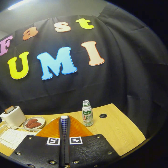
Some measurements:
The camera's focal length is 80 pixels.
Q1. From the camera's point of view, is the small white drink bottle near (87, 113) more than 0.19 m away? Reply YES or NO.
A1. YES

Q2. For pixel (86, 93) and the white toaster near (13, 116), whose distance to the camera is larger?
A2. pixel (86, 93)

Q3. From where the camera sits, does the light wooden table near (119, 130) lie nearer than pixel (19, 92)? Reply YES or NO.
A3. YES

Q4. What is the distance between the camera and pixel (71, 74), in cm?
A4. approximately 68.1 cm

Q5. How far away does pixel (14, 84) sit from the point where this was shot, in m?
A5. approximately 0.552 m

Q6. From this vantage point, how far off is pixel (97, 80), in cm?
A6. approximately 73.0 cm

